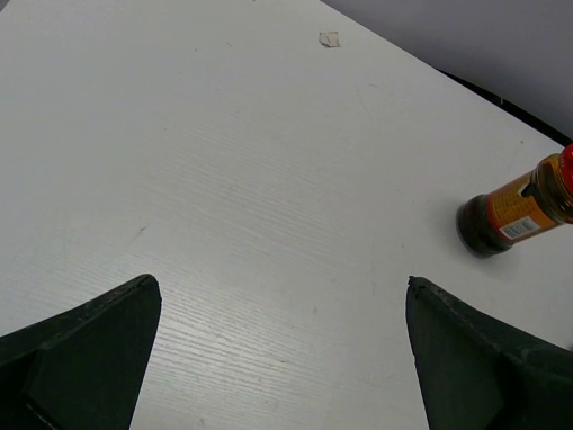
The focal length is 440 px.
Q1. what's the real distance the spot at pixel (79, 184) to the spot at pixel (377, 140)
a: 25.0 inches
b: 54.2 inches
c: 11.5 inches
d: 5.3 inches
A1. c: 11.5 inches

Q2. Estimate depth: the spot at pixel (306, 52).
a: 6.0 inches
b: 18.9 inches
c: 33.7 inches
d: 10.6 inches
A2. b: 18.9 inches

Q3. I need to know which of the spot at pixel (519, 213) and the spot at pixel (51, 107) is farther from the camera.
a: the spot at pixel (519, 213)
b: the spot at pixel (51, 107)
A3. a: the spot at pixel (519, 213)

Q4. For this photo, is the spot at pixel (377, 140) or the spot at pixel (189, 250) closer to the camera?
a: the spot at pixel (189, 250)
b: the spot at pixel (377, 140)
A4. a: the spot at pixel (189, 250)

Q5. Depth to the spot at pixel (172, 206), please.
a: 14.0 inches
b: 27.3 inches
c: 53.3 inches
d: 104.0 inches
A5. a: 14.0 inches

